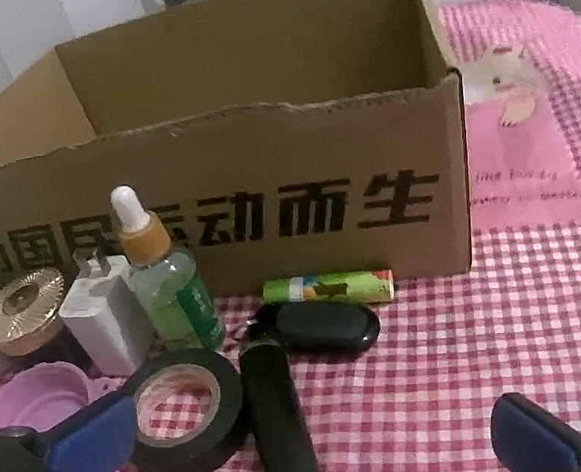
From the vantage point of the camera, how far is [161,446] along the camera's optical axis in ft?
0.720

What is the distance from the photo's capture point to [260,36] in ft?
1.363

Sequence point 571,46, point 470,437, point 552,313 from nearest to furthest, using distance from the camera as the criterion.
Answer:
1. point 470,437
2. point 552,313
3. point 571,46

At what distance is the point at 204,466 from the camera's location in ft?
0.705

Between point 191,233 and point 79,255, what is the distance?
5.9cm

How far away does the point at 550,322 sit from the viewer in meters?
0.232

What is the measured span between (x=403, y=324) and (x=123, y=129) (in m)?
0.330

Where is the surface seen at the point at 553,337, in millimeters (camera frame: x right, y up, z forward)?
(115, -44, 224)

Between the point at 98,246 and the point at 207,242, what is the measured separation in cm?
6.2

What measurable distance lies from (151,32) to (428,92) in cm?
29.2

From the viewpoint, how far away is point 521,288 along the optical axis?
0.251 meters

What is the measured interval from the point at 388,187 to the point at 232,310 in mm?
108

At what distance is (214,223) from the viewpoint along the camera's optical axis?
0.266 metres

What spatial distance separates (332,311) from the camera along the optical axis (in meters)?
0.255

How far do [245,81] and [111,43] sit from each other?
0.118m

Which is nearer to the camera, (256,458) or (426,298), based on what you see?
(256,458)

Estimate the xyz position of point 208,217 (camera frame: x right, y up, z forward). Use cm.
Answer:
(-3.9, 0.9, 26.3)

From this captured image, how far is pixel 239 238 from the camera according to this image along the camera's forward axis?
27.0 centimetres

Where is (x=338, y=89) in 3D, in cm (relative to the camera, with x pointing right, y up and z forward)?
(3.7, 11.7, 43.5)

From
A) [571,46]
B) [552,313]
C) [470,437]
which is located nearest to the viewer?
[470,437]

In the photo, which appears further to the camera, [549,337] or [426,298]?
[426,298]

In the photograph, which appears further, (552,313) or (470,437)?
(552,313)

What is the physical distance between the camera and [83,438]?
4.04 inches
